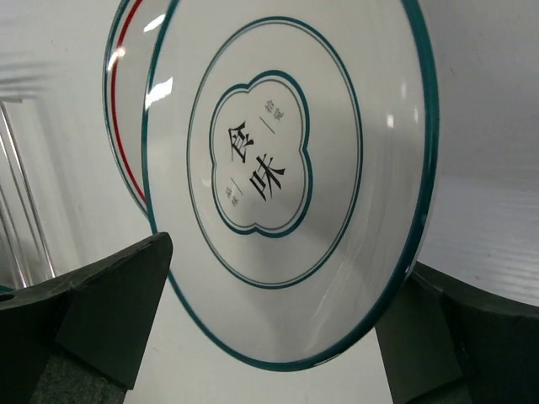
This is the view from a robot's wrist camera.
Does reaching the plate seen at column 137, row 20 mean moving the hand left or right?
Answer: left
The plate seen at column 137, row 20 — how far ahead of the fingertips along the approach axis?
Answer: 11.7cm
